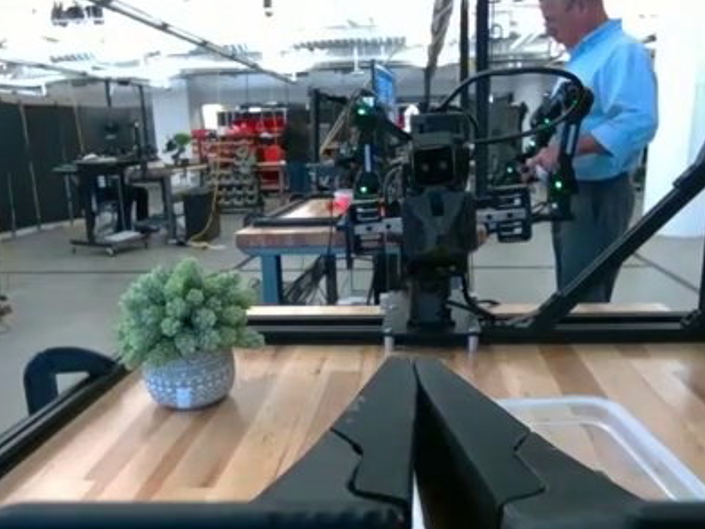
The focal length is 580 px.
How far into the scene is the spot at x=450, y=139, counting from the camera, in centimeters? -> 65.1cm
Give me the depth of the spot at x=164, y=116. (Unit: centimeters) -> 532.5cm
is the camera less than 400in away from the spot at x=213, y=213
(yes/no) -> Yes
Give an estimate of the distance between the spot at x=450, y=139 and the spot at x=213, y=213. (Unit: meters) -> 4.690m
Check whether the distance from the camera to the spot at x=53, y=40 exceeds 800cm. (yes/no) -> No
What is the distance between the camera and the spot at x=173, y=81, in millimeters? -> 5245mm
